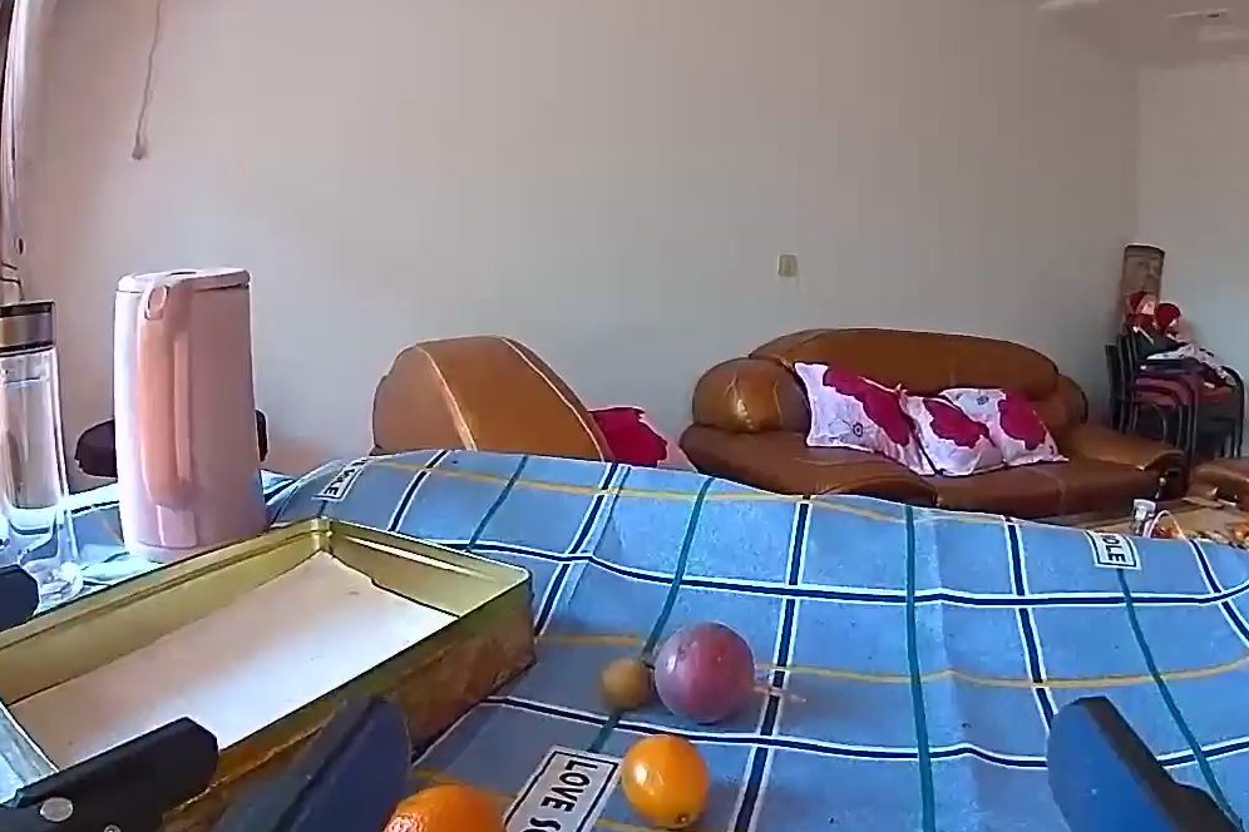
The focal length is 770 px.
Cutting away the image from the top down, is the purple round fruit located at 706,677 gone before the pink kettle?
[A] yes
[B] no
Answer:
B
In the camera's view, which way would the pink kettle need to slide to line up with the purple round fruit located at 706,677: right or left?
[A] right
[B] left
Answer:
A
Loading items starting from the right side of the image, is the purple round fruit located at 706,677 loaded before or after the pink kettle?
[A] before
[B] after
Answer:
A
